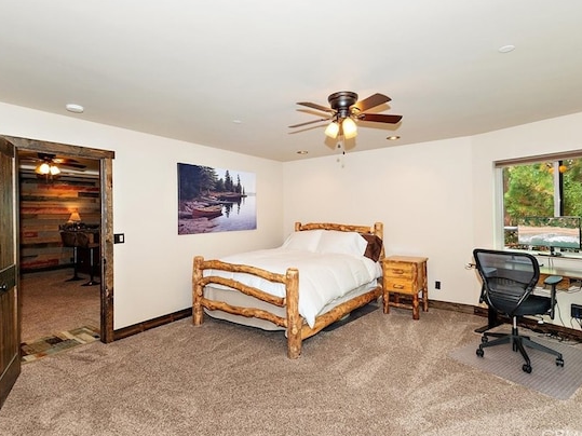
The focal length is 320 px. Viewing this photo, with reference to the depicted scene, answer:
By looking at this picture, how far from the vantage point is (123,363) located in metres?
3.11

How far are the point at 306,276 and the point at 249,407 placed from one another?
4.69 ft

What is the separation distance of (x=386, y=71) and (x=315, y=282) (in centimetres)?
219

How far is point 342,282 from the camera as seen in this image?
385 centimetres

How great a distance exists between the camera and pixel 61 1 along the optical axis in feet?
5.08

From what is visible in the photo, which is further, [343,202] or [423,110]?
[343,202]

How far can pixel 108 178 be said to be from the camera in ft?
12.0

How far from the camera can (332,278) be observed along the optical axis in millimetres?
3729

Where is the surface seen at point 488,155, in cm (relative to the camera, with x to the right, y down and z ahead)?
(256, -80, 404)

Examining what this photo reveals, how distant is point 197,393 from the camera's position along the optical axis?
8.39 ft

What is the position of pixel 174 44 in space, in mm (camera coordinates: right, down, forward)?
(-703, -1048, 1934)

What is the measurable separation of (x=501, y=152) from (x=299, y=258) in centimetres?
291

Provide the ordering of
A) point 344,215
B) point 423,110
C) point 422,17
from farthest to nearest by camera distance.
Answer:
1. point 344,215
2. point 423,110
3. point 422,17

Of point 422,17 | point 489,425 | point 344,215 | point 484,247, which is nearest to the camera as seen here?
point 422,17

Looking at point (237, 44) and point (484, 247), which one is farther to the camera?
point (484, 247)

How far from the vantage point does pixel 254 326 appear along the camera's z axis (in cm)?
381

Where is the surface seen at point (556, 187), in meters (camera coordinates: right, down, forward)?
(3.13, -0.36, 3.66)

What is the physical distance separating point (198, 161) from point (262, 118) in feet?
5.52

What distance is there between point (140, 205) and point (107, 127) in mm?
958

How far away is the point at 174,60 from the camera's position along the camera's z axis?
213 cm

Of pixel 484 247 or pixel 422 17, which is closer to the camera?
pixel 422 17

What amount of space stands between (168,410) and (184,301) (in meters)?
2.25

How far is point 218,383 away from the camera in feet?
8.82
